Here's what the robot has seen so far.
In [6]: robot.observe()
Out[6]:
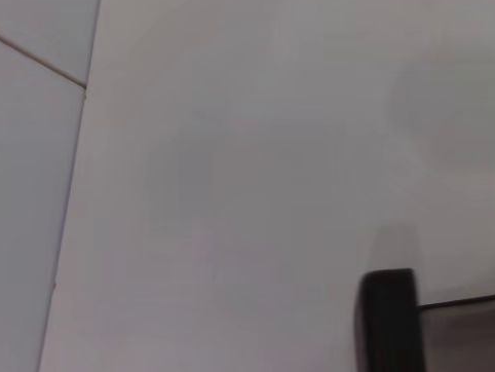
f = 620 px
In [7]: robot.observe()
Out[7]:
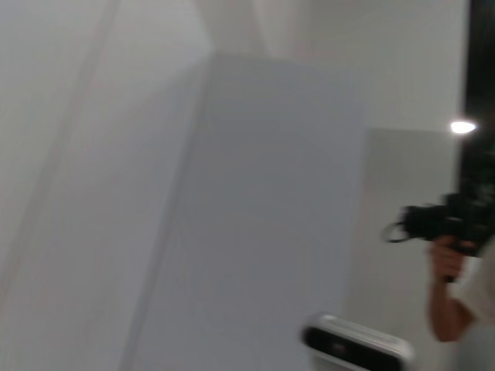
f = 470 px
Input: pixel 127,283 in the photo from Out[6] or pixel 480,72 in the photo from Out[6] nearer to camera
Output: Pixel 480,72 in the photo from Out[6] is closer.
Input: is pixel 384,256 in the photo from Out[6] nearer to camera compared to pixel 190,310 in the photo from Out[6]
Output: Yes
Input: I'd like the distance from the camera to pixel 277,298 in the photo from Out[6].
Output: That's 303 millimetres.
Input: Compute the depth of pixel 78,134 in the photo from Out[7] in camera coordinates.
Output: Estimated at 672 millimetres.
